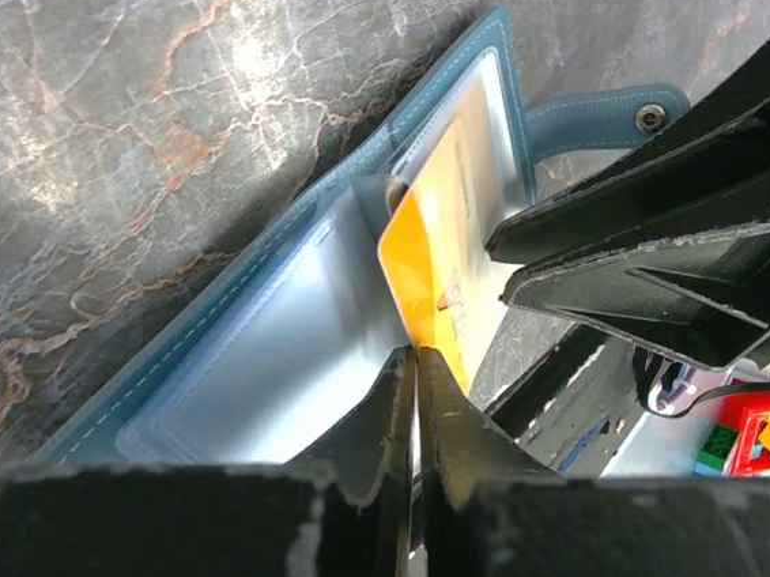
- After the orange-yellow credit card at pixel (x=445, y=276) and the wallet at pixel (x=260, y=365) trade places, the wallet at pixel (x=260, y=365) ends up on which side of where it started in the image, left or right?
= right
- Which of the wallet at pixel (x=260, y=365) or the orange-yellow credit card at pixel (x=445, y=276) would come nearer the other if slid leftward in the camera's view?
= the orange-yellow credit card
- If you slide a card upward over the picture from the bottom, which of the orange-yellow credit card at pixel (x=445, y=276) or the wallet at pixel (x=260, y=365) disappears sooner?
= the wallet
